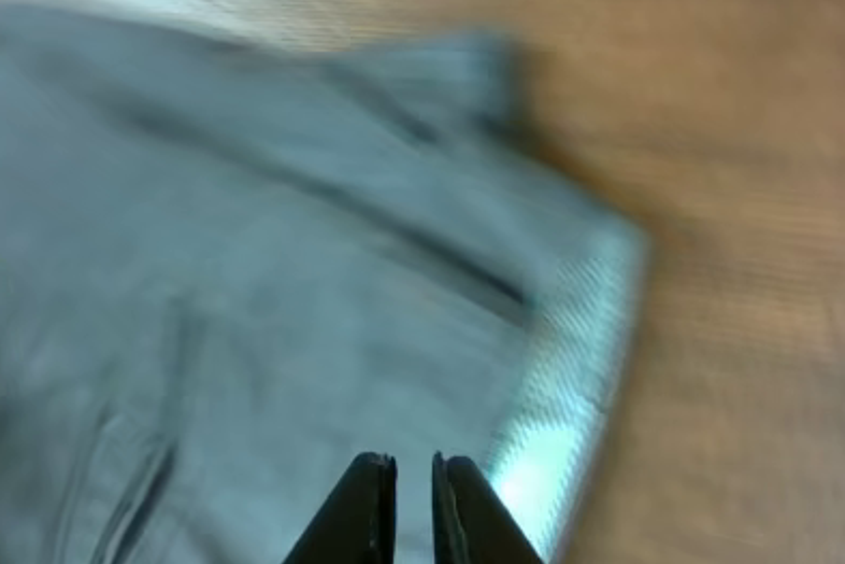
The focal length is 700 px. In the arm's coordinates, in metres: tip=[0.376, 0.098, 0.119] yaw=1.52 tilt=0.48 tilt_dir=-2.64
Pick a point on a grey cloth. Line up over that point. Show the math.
Grey cloth: pixel (235, 265)
Where the gripper would land: (520, 332)
Gap right in the image ≈ -0.101 m
Gap up in the image ≈ 0.017 m
Image right, in the arm's axes = (cos(yaw), sin(yaw)) = (cos(1.52), sin(1.52)) = (0.051, 0.999)
Image up, in the arm's axes = (-sin(yaw), cos(yaw)) = (-0.999, 0.051)
Move = gap right · image right + gap up · image up = -0.101 · (0.051, 0.999) + 0.017 · (-0.999, 0.051) = (-0.022, -0.100) m
Goal = tip + move = (0.376, 0.098) + (-0.022, -0.100) = (0.354, -0.002) m
Distance to move = √((-0.022)² + (-0.100)²) = 0.102 m
Lined up already (within 0.02 m)? 0.102 ≥ 0.02, so no
